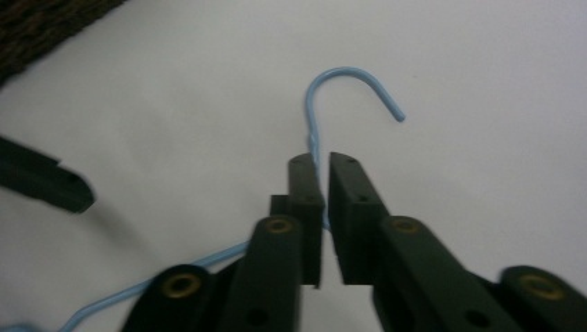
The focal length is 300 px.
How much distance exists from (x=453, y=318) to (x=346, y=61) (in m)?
0.179

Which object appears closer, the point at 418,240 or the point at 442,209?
the point at 418,240

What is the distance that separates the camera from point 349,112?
187mm

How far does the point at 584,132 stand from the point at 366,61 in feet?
0.437

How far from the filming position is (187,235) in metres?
0.171

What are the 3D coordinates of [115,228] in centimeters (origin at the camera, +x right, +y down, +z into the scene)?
(-10.4, 3.7, 17.5)

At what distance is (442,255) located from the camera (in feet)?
0.199

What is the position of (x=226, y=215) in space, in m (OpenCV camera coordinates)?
(-0.038, 0.028, 0.173)

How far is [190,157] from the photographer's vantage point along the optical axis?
0.185m

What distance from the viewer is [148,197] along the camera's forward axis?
0.179 metres

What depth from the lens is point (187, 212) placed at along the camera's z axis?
17.5cm

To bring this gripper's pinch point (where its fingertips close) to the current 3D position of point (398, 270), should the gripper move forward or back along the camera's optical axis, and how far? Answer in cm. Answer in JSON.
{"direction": "back", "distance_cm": 5.2}

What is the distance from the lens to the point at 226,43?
8.23 inches

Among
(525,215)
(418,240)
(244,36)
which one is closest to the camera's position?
(418,240)

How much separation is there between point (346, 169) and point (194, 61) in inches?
6.25

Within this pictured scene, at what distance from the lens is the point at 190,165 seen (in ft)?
0.603

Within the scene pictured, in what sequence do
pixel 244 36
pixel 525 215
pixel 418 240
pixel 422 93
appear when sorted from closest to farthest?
pixel 418 240 < pixel 525 215 < pixel 422 93 < pixel 244 36

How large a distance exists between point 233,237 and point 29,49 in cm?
19.1

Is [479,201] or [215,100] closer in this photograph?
[479,201]

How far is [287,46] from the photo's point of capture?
0.673ft

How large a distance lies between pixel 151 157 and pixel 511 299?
0.187 m

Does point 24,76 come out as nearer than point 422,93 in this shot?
No

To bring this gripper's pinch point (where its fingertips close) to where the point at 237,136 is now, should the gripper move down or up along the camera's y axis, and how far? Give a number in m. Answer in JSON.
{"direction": "up", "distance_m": 0.025}

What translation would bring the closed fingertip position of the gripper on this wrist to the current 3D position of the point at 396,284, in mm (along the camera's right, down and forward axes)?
(13, 18, -50)

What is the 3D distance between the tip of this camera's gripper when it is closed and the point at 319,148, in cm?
7.2

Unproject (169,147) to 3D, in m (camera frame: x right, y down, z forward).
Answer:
(-0.077, -0.011, 0.188)

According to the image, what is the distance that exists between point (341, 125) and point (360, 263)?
120mm
